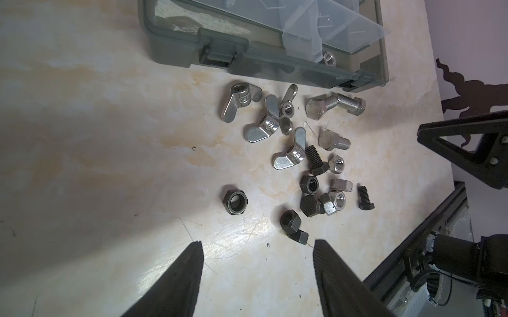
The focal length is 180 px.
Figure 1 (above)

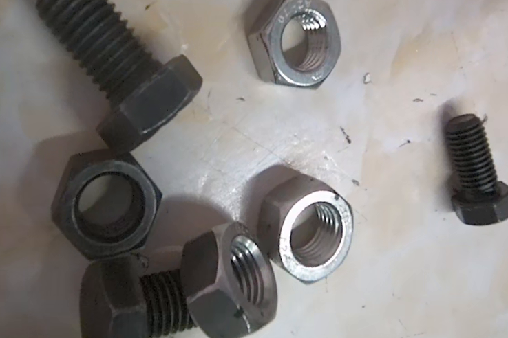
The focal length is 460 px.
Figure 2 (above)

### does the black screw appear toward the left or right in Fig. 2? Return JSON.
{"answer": "left"}

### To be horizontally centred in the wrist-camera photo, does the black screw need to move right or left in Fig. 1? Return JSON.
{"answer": "left"}

